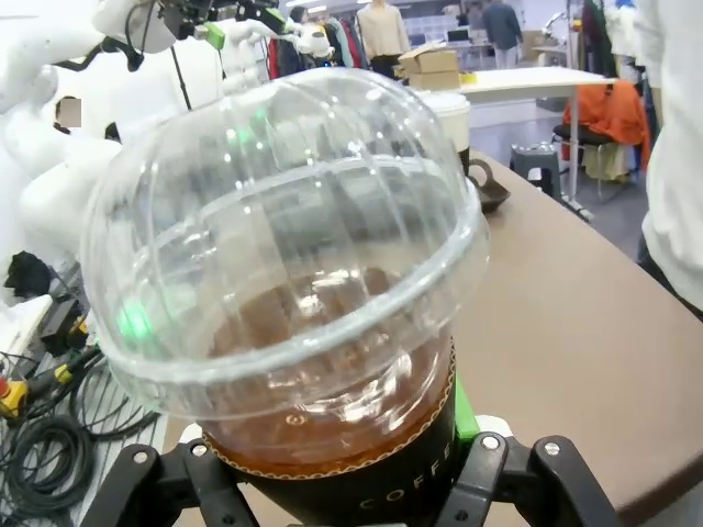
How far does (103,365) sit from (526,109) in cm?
511.1

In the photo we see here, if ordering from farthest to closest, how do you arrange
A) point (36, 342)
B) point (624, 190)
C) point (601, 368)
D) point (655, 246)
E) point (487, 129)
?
point (487, 129) > point (624, 190) > point (36, 342) > point (655, 246) > point (601, 368)

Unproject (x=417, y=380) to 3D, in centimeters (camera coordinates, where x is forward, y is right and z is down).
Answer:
(8.0, 1.4, 2.2)

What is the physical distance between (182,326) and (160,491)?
0.052 meters

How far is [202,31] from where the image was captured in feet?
1.212

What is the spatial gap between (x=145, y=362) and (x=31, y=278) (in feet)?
9.156

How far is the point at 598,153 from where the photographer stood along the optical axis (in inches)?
94.50

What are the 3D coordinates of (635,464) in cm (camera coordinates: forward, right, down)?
(23.0, 22.3, 15.1)

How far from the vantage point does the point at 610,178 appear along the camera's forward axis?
96.44 inches

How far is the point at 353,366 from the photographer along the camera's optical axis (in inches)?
2.63

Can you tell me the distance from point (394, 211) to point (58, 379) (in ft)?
2.627

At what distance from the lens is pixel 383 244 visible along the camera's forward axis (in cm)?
7.3

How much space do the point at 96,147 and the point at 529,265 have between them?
75.4cm

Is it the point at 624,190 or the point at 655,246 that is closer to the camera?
the point at 655,246

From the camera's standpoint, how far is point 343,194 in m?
0.073

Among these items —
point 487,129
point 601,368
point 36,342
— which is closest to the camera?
point 601,368

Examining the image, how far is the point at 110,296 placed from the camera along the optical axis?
0.071 meters

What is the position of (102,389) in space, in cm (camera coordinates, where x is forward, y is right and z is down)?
(64.0, -48.1, 22.3)

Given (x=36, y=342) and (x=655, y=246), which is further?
(x=36, y=342)

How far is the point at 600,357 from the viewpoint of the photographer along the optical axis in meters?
0.330

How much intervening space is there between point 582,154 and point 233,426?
3166 millimetres

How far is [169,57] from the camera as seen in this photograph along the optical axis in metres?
2.088

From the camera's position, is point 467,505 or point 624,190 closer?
point 467,505
